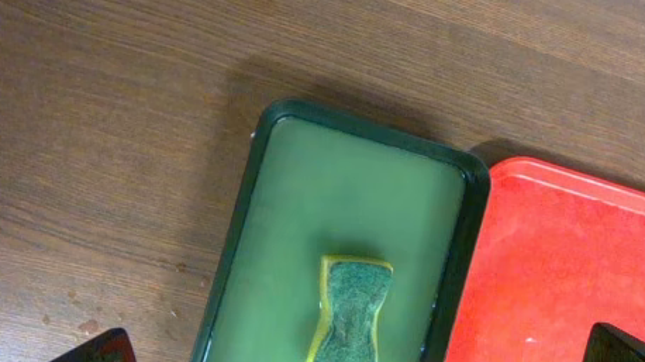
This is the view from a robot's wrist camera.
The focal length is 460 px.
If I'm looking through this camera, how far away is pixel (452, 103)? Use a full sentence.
The distance from the camera to pixel (452, 103) comes out to 0.402 metres.
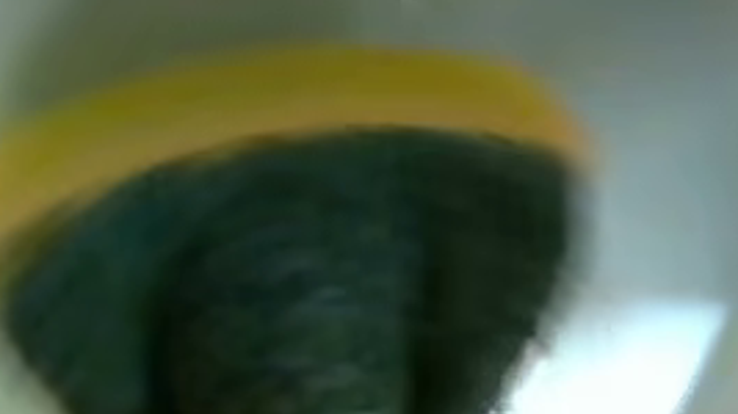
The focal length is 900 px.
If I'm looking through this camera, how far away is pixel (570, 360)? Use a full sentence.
The distance from the camera to pixel (570, 360) comes out to 0.140 metres.
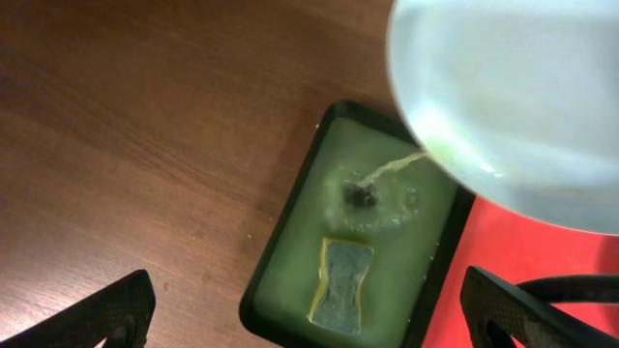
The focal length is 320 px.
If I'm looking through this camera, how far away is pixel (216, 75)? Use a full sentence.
The distance from the camera to pixel (216, 75) comes out to 0.408 metres.
